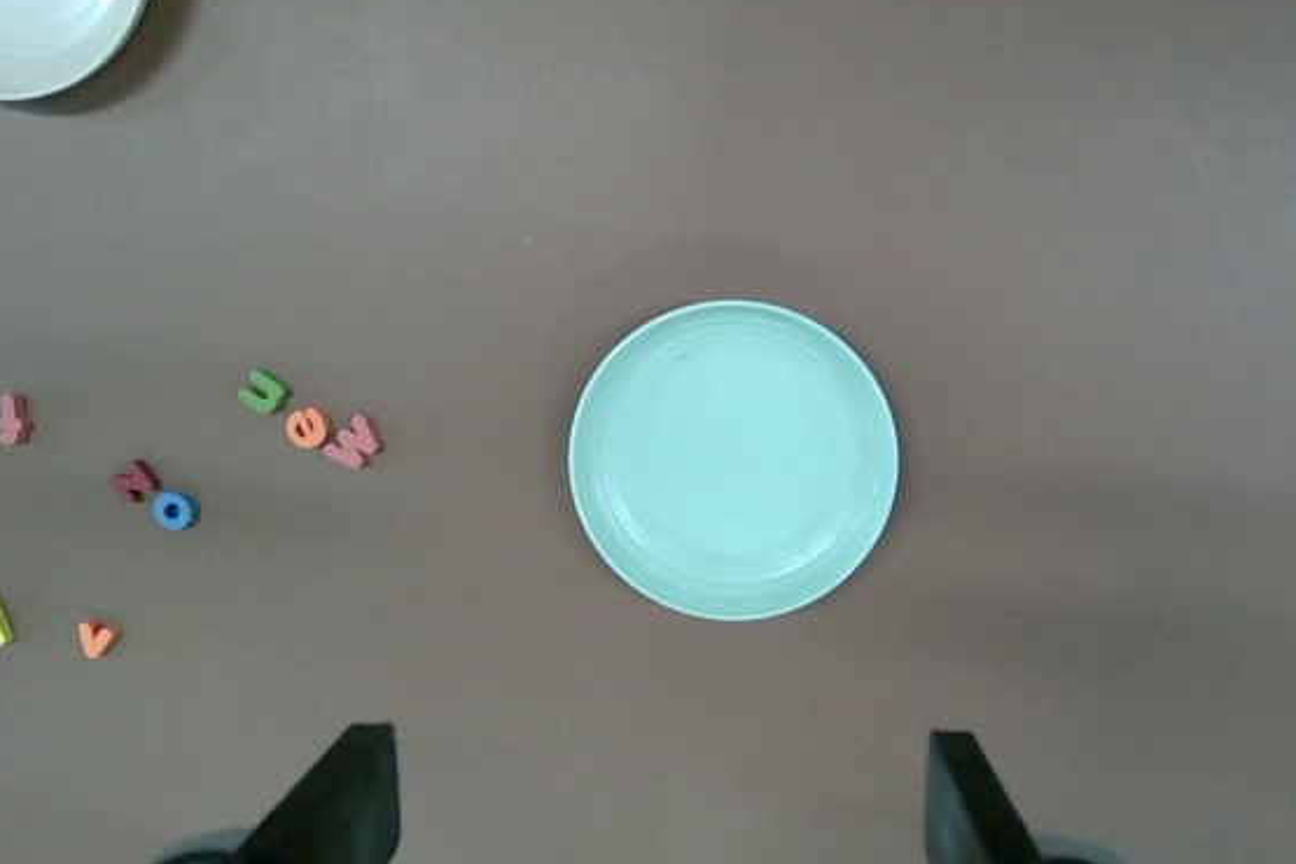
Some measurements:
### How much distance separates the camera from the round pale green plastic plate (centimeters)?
around 56.5 centimetres

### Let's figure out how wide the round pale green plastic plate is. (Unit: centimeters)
around 19.8 centimetres

